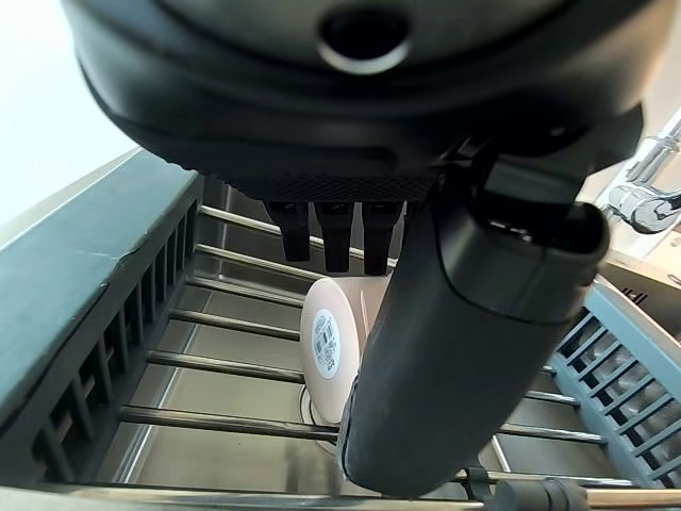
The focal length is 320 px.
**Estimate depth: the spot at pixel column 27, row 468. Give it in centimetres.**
7.7 cm.

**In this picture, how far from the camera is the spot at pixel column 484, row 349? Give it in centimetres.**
6.1 cm.

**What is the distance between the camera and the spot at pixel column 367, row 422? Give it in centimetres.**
8.5 cm.

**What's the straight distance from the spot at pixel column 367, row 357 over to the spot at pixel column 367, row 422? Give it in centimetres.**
1.8 cm.

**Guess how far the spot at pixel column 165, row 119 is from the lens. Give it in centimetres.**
5.0 cm.

